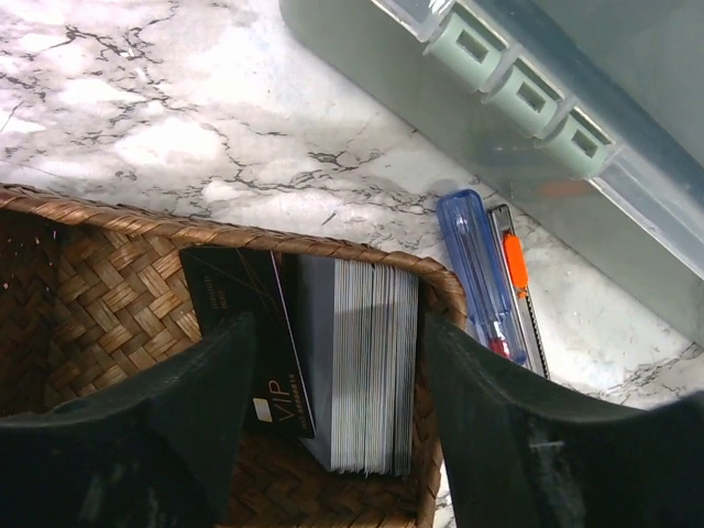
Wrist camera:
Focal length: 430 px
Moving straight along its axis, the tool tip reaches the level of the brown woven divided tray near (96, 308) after 3 cm.
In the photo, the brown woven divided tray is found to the left of the gripper.
